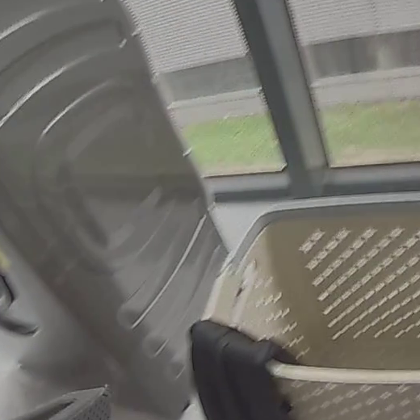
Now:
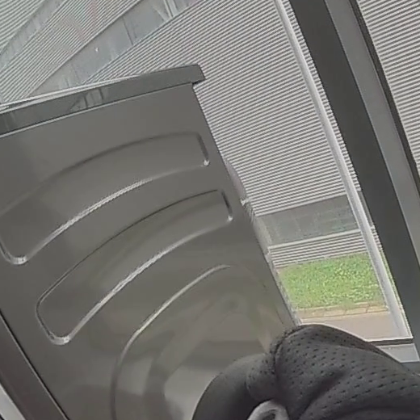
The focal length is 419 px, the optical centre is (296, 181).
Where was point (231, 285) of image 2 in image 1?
[121, 94]
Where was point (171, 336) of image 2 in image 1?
[77, 130]
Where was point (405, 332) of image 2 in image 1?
[279, 159]
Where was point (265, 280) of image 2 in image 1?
[153, 94]
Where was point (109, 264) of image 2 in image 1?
[29, 70]
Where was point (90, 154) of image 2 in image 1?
out of view
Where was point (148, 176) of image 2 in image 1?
[57, 2]
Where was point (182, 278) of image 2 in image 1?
[85, 85]
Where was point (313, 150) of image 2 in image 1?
out of view
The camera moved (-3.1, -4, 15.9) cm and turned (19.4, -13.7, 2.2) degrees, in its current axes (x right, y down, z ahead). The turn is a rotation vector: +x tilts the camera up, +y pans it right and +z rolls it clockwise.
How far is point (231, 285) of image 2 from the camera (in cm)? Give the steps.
Match in image 1: (121, 94)
Lens distortion: too large to triangulate
Depth by eye ≈ 54.3 cm
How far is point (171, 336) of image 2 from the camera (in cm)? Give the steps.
Match in image 1: (77, 130)
Lens distortion: too large to triangulate
Depth by eye ≈ 44.3 cm
